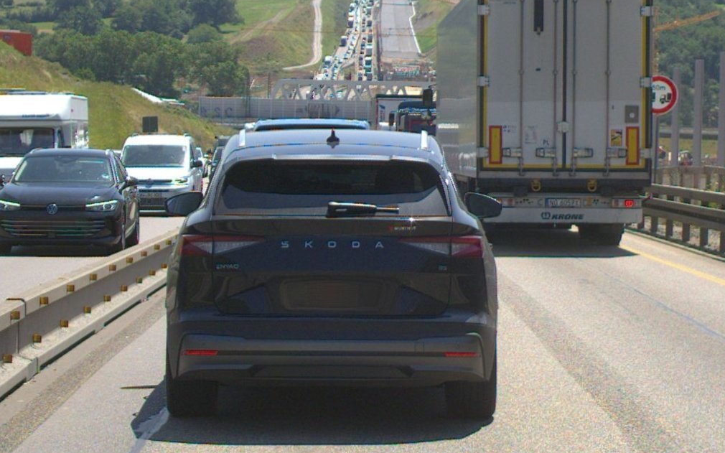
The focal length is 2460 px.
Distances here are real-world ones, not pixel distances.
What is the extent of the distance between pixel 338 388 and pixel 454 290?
786 millimetres

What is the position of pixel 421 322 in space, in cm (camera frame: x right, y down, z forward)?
(30, 49, 1253)

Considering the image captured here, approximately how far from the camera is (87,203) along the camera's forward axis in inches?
1350

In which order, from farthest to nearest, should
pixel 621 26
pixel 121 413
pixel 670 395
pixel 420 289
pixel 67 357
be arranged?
pixel 621 26, pixel 67 357, pixel 670 395, pixel 121 413, pixel 420 289

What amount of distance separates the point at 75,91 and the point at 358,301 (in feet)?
158

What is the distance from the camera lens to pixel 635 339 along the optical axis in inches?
771

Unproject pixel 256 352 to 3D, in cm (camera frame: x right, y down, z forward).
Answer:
(-53, 63, 1245)

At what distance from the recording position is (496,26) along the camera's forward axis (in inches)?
1418

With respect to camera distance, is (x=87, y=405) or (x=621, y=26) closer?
(x=87, y=405)

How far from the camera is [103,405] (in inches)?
564

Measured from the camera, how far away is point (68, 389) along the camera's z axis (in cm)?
1520

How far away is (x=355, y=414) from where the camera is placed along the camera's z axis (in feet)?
42.4

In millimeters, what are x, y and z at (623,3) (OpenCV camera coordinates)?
(3828, -3252, 35963)

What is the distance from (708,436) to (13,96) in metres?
46.7

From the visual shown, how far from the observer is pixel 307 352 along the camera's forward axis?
1241 cm

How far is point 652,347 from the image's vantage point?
18830 millimetres

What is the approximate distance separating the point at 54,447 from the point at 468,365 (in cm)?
213

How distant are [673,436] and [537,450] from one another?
1.11 meters

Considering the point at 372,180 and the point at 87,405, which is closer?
the point at 372,180

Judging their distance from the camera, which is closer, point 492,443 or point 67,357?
point 492,443

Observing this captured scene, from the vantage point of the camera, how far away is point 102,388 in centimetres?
1530

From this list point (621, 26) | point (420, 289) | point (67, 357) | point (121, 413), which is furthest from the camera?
point (621, 26)

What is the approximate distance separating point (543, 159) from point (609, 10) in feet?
7.80
